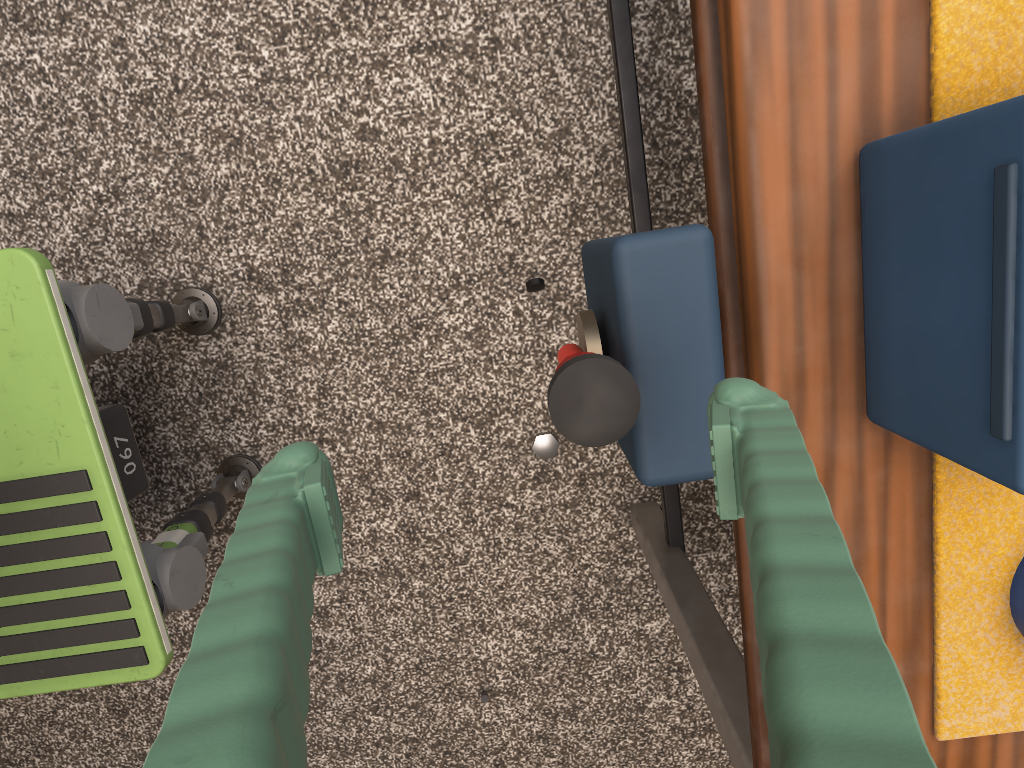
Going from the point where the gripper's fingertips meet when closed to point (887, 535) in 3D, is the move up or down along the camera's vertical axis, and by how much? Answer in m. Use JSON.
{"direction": "down", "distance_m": 0.091}

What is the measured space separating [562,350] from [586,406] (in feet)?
0.350

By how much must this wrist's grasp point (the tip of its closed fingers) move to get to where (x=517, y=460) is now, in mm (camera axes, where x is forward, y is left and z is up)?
(1054, -8, -135)

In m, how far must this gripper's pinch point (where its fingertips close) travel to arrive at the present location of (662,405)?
0.100

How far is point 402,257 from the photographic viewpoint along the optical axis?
3.923 ft

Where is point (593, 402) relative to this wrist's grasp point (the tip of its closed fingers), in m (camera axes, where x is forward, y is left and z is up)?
(0.011, -0.030, 0.022)

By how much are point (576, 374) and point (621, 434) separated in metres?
0.032

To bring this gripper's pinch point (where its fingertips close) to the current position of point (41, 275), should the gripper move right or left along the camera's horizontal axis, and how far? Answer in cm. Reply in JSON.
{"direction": "left", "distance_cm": 55.2}

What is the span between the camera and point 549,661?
4.562 feet

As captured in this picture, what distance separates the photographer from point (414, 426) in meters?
1.271

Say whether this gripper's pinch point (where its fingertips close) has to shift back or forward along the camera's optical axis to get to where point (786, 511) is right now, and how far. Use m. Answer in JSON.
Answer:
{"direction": "back", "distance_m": 0.100}

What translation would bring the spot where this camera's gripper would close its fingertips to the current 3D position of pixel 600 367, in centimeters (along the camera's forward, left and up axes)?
(1.0, -3.2, 3.6)

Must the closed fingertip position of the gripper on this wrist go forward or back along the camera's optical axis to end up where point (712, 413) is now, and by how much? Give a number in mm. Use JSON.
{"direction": "back", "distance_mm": 33}

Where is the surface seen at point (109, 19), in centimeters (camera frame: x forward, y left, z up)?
(110.7, 74.2, 67.2)

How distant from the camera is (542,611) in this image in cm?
136.3

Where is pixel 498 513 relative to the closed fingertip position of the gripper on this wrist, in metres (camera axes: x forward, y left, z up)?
(1.080, 0.033, -0.254)

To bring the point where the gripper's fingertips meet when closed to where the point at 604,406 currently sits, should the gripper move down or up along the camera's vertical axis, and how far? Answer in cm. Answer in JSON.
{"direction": "up", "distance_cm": 2.0}

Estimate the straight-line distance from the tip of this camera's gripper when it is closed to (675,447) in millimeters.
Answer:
107

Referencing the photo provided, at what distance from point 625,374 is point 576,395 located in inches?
0.86

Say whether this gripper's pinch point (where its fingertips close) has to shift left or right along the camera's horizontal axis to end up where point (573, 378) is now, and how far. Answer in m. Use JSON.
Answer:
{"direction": "right", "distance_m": 0.021}
